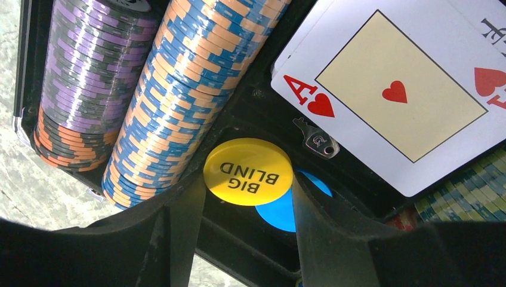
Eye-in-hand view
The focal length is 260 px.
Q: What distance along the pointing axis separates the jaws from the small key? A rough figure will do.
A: 9 millimetres
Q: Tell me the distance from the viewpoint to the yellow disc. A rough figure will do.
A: 141 millimetres
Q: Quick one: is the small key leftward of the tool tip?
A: no
